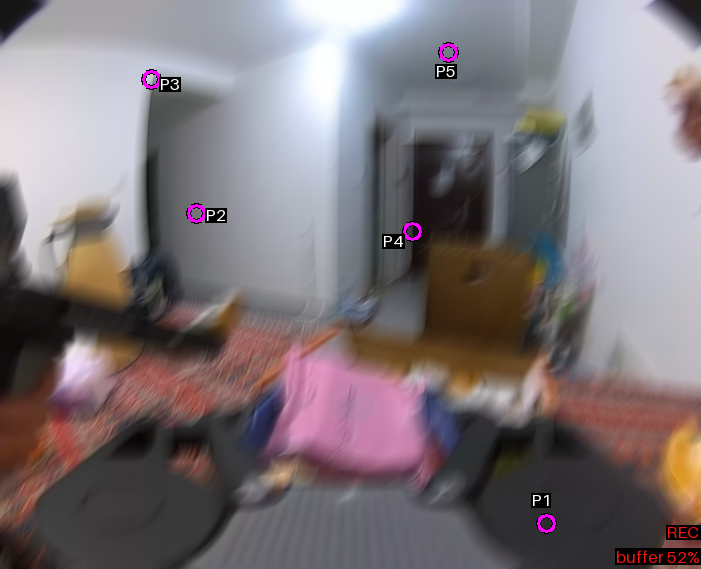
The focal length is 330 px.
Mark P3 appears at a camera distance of 6.5ft.
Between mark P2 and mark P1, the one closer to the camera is mark P1.
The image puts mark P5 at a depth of 7.7ft.
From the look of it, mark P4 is 15.2ft from the camera.
